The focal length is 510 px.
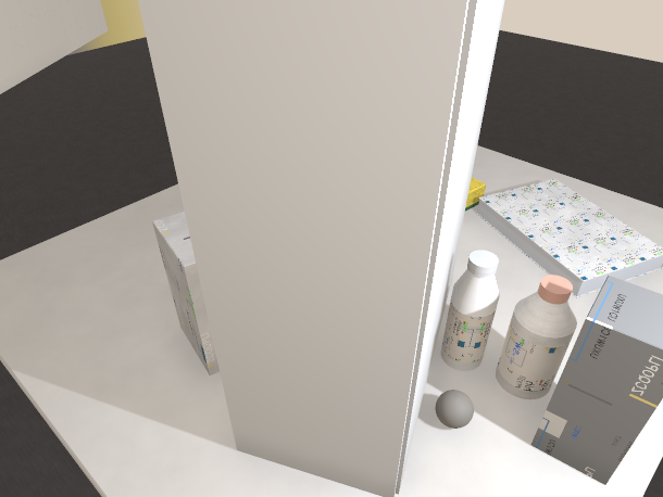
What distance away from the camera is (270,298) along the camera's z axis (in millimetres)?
371

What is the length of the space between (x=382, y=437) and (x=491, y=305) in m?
0.202

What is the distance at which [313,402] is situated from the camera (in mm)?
427

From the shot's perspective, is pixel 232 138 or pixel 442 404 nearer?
pixel 232 138

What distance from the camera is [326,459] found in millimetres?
474

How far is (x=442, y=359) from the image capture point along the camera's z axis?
2.029 ft

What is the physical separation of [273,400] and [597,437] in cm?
30.0

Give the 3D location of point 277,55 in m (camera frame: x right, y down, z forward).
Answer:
(-0.027, -0.097, 0.265)

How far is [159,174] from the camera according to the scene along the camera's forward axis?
2797mm

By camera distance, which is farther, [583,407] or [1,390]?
[1,390]

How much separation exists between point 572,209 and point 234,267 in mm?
657

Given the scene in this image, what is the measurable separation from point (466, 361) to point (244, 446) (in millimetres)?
269

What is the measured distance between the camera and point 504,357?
56.8cm

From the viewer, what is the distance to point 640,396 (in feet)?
1.373

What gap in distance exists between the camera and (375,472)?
460 mm

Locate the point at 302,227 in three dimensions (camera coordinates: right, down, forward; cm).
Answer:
(-1.8, -1.3, 32.3)

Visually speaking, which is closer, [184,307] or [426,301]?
[426,301]
